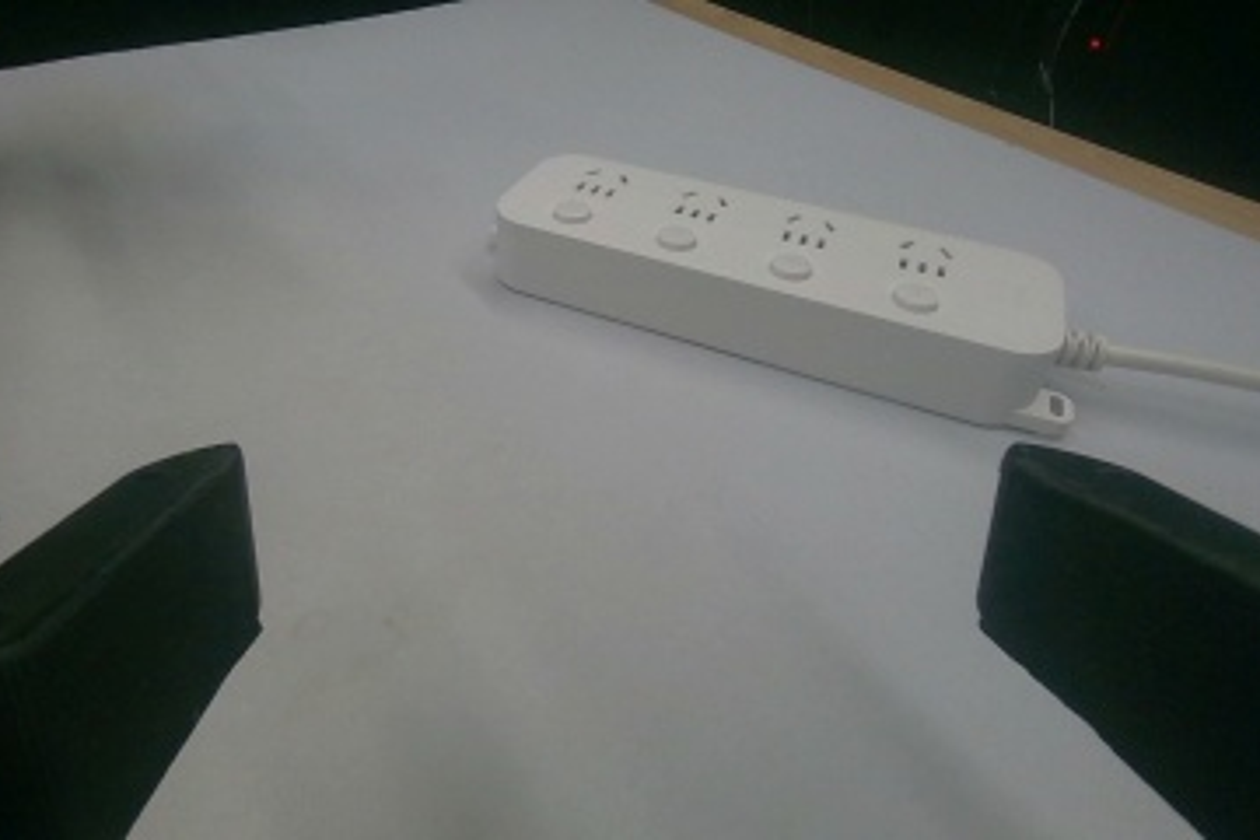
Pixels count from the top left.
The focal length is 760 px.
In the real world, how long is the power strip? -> about 19.1 centimeters
